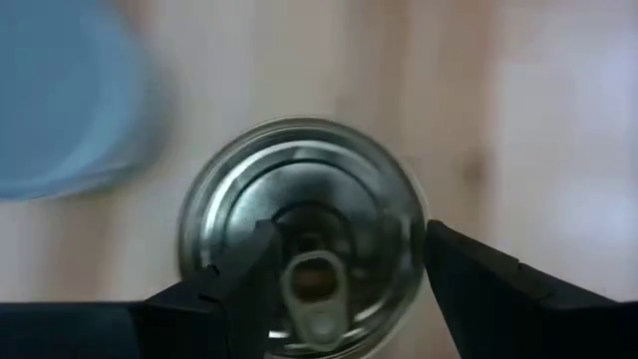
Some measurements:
1. For the next grasp on the lid at (303, 199), shift left or shift right?
Left
